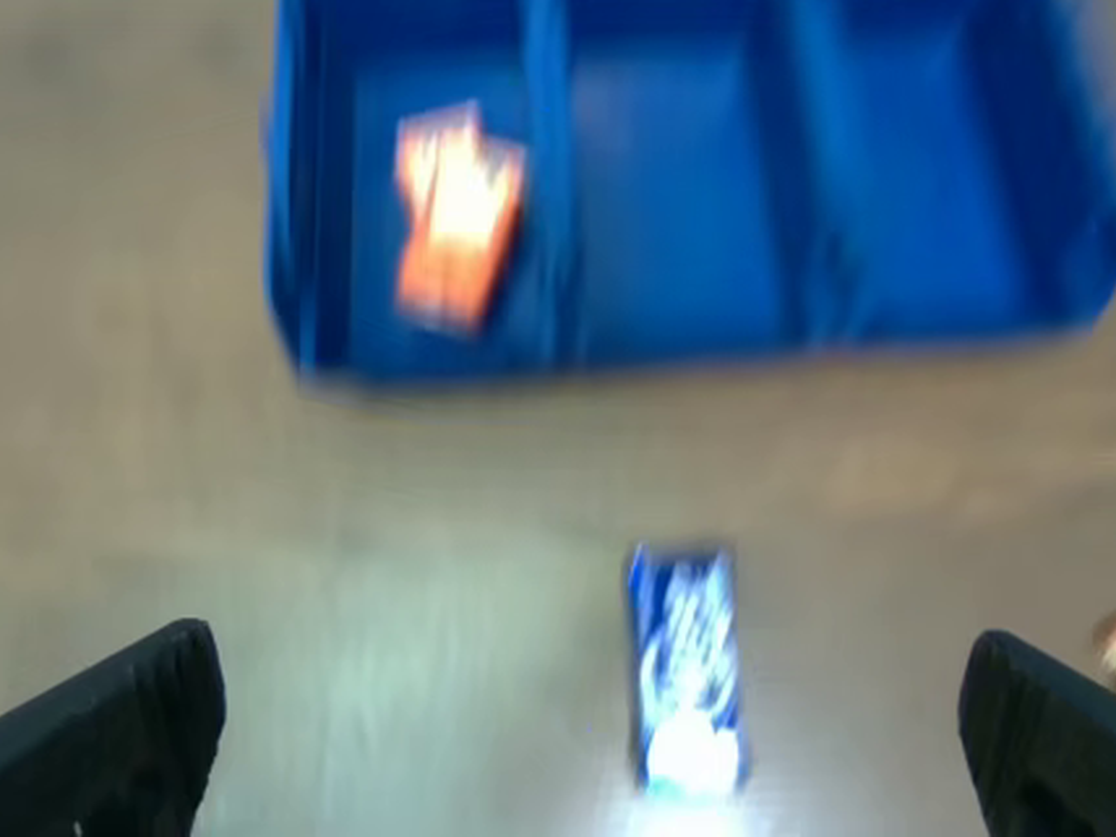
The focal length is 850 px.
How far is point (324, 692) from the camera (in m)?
0.307
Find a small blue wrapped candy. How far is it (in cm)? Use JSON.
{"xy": [687, 676], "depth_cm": 28.5}
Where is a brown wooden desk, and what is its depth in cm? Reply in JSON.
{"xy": [19, 473], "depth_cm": 33.4}
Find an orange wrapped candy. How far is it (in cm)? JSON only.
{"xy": [455, 217], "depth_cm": 31.9}
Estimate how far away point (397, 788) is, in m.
0.297
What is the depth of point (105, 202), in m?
0.372
